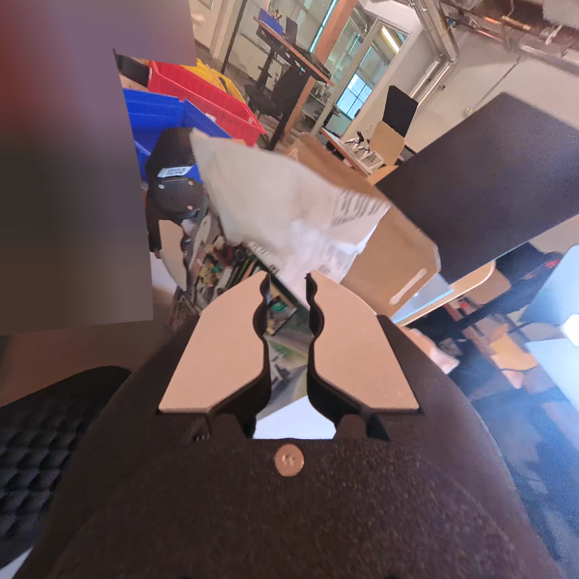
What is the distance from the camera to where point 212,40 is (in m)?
4.13

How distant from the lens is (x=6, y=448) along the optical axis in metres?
0.23

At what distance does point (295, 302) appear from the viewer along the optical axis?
22.4 cm

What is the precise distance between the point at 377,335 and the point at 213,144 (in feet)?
0.59

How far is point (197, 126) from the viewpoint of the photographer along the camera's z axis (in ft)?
2.49

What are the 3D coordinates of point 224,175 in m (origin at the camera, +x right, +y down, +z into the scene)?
(-0.052, -0.092, 0.196)

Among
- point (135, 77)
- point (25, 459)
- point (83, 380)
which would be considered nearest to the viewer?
point (25, 459)

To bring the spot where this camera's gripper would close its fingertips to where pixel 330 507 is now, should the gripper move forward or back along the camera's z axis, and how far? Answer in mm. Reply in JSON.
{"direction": "back", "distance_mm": 101}

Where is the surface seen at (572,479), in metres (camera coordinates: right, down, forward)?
(1.577, 1.056, 1.352)

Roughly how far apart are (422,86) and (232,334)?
618.0 cm

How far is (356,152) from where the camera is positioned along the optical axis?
2.44 m

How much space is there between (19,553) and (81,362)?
174mm

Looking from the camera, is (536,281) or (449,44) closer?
(536,281)

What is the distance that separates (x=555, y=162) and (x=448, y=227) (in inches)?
7.37

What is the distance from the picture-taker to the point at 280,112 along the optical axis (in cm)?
351.7

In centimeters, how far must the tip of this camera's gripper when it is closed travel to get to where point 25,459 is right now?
31.3

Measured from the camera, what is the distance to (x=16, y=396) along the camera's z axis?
26.5cm

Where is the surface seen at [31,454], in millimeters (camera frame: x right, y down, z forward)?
(-247, 158, 233)

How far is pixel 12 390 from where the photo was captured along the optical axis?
26.6 centimetres

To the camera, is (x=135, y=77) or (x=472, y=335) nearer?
(x=135, y=77)

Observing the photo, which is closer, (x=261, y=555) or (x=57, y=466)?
(x=261, y=555)

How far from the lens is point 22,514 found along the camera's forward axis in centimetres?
21.0

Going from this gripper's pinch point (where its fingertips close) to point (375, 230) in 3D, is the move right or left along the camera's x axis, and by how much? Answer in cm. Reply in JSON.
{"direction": "right", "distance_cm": 9.6}

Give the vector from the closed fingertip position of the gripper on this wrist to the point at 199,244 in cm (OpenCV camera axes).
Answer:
(-10.0, -4.1, 12.4)

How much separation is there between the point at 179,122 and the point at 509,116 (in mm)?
856

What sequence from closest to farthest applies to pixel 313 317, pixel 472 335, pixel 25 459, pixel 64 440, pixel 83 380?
pixel 313 317
pixel 25 459
pixel 64 440
pixel 83 380
pixel 472 335

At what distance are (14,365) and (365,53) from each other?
6706mm
